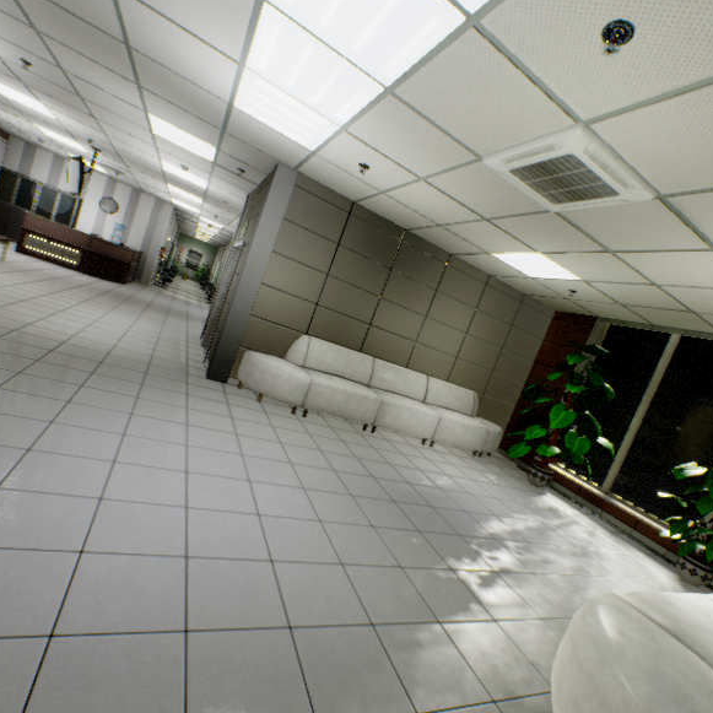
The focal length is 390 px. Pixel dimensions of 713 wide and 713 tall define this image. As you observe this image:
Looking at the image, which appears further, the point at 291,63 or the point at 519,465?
the point at 519,465

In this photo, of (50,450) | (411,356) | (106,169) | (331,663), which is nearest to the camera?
(331,663)

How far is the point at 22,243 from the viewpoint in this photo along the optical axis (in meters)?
11.6

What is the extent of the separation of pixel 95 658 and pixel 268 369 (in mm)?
4202

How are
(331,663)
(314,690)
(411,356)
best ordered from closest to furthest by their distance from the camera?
(314,690), (331,663), (411,356)

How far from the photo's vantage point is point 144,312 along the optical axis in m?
9.60

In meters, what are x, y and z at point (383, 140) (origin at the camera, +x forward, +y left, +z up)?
(3.86, -0.27, 2.08)

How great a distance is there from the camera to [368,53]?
273cm

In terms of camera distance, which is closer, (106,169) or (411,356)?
(411,356)

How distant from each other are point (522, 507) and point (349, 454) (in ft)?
8.38

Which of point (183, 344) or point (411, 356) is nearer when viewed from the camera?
point (411, 356)

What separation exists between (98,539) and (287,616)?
1093 mm

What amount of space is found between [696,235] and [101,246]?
558 inches

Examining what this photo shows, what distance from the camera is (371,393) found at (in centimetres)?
619

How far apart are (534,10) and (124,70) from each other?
4646 mm

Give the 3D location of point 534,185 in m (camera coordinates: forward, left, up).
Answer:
(3.46, -1.57, 1.49)

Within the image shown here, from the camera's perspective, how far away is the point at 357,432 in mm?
5992

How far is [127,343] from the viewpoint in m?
6.27

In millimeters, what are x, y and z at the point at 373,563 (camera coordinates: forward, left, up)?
(2762, -126, -1490)

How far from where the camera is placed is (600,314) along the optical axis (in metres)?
7.18

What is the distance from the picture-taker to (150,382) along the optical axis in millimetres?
4860

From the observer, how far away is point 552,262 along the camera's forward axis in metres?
5.40

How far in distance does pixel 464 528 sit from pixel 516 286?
5.15 meters
